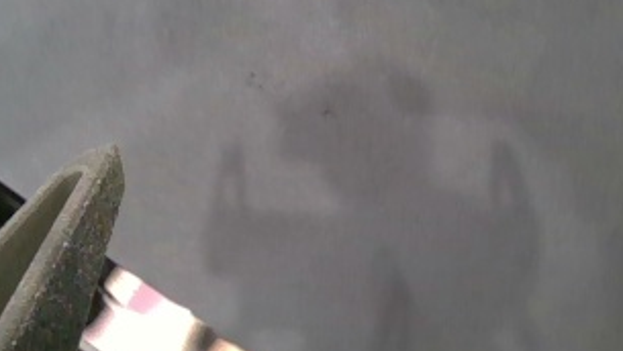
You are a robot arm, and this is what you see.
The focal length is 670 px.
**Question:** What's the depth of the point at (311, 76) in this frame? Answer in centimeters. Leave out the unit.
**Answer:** 26.1

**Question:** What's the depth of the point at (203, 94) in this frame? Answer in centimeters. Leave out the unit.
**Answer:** 26.5

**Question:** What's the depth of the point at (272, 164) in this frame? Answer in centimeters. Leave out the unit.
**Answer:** 26.8

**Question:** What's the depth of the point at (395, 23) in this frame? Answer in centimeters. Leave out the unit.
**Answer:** 25.5

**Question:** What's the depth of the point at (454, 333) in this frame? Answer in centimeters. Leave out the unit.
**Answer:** 27.2

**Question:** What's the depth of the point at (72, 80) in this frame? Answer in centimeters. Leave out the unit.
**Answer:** 26.9

